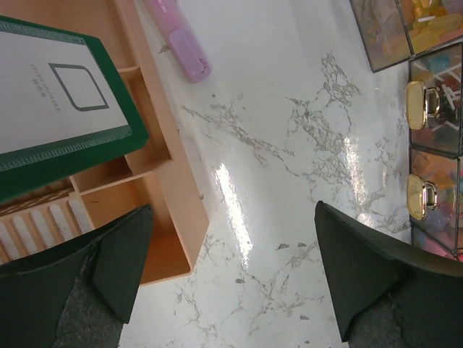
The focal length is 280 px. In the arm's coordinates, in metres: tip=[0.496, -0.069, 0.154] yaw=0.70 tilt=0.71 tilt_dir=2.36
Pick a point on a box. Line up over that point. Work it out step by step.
Box: at (435, 99)
Where the gripper would land: (244, 169)
Gap right in the image ≈ 0.151 m
Gap up in the image ≈ 0.063 m
Image right, in the arm's axes = (cos(yaw), sin(yaw)) = (cos(0.70), sin(0.70)) = (0.765, 0.644)
Image up, in the arm's axes = (-sin(yaw), cos(yaw)) = (-0.644, 0.765)
Move = gap right × image right + gap up × image up = 0.151 × (0.765, 0.644) + 0.063 × (-0.644, 0.765) = (0.075, 0.145) m
Goal = tip + move = (0.496, -0.069) + (0.075, 0.145) = (0.571, 0.076) m
Distance to move = √(0.075² + 0.145²) = 0.163 m
Already lined up (within 0.02 m)? 0.163 ≥ 0.02, so no
